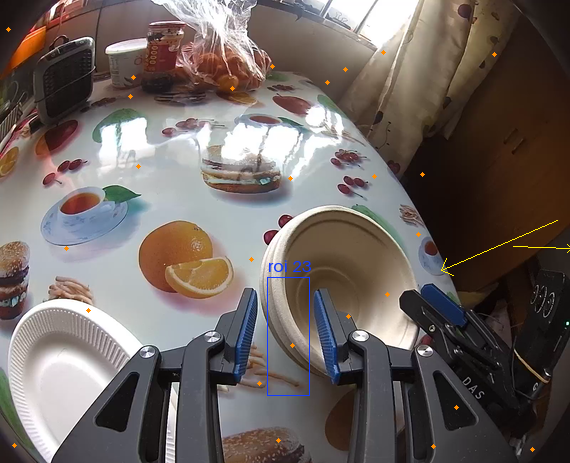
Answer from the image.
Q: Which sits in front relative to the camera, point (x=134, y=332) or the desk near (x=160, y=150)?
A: point (x=134, y=332)
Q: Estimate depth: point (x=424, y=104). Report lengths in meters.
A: 0.400 m
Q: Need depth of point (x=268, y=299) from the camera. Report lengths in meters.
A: 0.124 m
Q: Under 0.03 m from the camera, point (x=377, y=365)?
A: no
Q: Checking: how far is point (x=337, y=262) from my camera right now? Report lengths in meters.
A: 0.180 m
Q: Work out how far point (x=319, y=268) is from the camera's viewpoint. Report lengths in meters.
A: 0.175 m
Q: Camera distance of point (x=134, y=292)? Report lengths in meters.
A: 0.135 m
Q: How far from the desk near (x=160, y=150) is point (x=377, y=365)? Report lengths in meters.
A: 0.273 m
